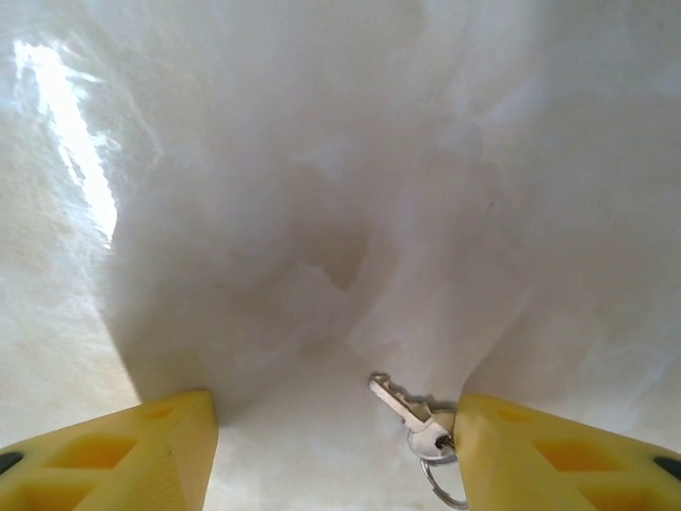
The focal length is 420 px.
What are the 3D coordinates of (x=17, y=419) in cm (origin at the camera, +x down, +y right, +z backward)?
(3.5, -6.9, -9.0)

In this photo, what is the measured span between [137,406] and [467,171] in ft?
0.24

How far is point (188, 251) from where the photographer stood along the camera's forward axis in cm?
7.0

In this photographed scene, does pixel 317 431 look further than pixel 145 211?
Yes

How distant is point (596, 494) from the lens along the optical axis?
0.06 m

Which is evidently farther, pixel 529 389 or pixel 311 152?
pixel 529 389

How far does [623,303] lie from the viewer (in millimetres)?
81

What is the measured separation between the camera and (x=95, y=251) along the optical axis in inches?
2.73

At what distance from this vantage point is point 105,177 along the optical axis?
0.06 metres

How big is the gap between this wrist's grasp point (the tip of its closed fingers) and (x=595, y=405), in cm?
6.0

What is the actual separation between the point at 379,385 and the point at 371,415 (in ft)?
0.03

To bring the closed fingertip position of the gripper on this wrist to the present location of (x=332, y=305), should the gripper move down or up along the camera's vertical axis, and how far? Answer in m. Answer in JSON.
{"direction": "up", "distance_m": 0.026}

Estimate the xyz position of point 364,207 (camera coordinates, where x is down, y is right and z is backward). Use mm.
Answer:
(-8, 5, -67)

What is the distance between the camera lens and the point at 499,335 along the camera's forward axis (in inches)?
3.29

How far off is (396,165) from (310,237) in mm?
18

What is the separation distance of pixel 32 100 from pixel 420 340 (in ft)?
0.24

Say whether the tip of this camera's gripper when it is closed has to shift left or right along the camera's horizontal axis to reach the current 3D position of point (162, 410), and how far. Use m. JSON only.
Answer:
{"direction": "left", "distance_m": 0.034}

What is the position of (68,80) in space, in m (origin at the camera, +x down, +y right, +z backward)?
(-0.024, -0.035, -0.055)

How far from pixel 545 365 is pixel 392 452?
0.04 m

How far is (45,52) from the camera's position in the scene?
5.3cm

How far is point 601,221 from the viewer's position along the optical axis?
71 millimetres

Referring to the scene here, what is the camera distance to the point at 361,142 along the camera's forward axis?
62 millimetres

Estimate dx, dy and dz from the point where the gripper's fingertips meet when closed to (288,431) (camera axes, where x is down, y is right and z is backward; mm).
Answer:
(6, -11, -3)

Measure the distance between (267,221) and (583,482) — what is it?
6.0 cm
